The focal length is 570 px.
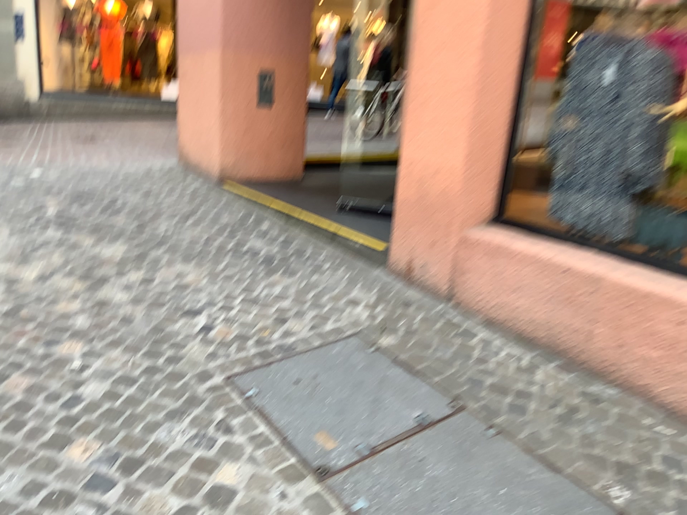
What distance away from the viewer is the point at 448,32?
2.93m

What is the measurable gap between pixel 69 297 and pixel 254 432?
4.86ft

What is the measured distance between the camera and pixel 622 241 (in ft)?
10.2

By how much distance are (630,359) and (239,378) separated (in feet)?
5.40

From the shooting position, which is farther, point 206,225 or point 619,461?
point 206,225

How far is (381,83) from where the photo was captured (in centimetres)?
407

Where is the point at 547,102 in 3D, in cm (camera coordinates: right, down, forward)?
(112, -83, 304)

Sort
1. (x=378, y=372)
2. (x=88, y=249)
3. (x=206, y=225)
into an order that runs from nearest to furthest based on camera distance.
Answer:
(x=378, y=372)
(x=88, y=249)
(x=206, y=225)

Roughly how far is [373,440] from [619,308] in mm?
1207

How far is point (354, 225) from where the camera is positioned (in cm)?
402

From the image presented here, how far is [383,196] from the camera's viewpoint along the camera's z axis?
4461mm

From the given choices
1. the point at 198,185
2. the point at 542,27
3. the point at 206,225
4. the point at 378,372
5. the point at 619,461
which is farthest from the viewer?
the point at 198,185

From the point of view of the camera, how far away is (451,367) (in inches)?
99.1

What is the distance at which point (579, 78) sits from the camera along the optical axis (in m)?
3.05

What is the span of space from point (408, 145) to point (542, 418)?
65.7 inches

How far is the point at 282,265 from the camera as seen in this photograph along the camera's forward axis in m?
3.48

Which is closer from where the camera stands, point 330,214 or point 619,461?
point 619,461

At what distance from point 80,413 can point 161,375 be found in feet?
1.12

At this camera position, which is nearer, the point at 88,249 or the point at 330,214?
the point at 88,249

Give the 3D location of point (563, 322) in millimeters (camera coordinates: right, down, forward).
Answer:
(1037, 295, 2615)

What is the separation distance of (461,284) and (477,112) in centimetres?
91

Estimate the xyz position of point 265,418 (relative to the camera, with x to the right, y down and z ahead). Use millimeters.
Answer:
(-270, 600, 2125)

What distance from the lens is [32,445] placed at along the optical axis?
195cm
